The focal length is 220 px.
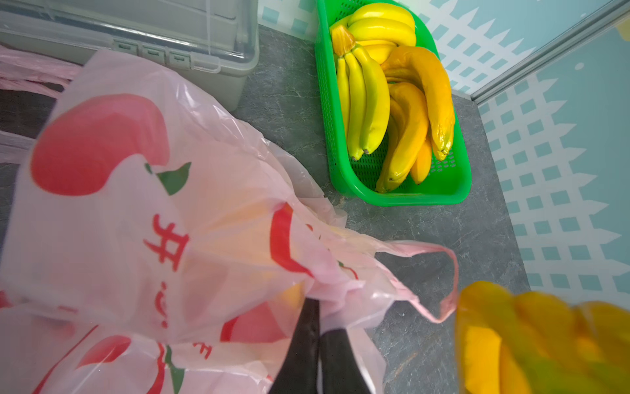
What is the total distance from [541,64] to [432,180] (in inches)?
19.52

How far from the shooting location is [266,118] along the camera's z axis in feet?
1.155

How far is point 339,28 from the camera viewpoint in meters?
0.313

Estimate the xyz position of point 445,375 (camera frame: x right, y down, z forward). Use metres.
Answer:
(0.213, 0.290, 0.369)

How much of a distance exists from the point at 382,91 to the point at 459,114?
1.340ft

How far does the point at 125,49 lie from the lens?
0.612ft

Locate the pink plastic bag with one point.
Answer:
[136, 221]

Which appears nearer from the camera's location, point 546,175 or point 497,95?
point 546,175

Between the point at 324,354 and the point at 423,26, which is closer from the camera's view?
the point at 324,354

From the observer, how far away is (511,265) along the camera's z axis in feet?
1.743

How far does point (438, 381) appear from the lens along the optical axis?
360mm

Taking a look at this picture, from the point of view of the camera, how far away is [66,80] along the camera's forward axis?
0.203 m

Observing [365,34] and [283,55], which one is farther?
[283,55]

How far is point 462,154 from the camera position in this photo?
0.394 m

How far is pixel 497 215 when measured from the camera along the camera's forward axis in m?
0.564

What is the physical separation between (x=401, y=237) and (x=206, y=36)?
39.2cm

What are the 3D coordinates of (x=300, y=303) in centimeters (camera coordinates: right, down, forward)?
(-0.8, 4.7, 9.9)

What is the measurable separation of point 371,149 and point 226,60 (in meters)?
0.202
